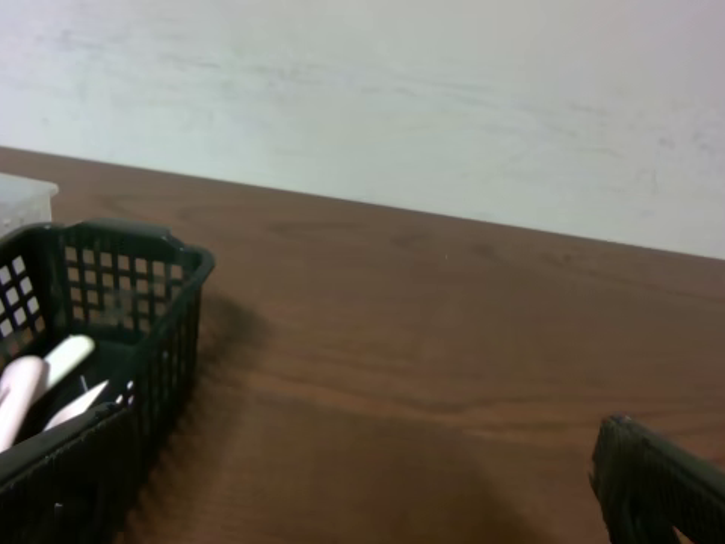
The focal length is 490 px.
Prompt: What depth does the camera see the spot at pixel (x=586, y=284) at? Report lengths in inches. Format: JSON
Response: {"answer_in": 20.2}

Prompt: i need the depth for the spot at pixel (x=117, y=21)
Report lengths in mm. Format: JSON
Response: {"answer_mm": 536}

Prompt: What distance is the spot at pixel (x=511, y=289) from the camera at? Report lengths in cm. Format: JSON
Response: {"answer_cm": 48.5}

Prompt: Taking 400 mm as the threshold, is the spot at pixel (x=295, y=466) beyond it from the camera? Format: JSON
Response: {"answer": false}

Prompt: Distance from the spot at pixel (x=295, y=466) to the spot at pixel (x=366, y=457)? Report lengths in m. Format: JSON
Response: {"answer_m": 0.043}

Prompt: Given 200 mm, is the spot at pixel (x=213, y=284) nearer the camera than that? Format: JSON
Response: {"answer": false}

